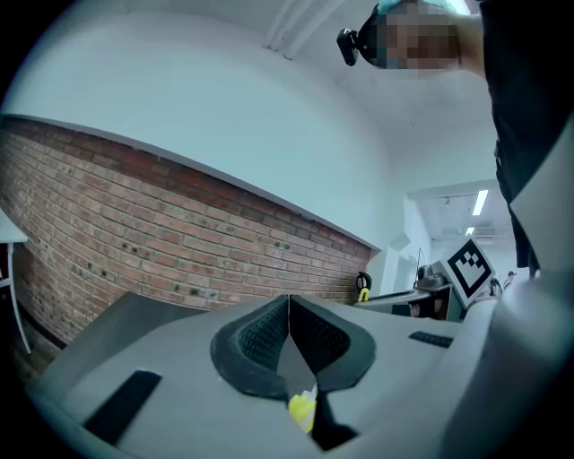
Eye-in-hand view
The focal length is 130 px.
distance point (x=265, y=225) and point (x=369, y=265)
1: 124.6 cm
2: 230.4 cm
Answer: 1
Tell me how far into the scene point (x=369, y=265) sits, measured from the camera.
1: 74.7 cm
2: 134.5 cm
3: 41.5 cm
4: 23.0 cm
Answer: 2
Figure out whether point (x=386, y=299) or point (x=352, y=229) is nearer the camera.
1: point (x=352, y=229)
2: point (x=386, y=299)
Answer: 2
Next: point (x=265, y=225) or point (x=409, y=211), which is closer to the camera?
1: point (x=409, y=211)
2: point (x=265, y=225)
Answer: 2
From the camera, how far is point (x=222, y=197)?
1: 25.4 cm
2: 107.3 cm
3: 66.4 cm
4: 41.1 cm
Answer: 3
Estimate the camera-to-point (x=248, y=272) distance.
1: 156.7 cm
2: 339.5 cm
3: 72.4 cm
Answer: 3
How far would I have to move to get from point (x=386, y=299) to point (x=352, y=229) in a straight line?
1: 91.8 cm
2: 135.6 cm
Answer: 1
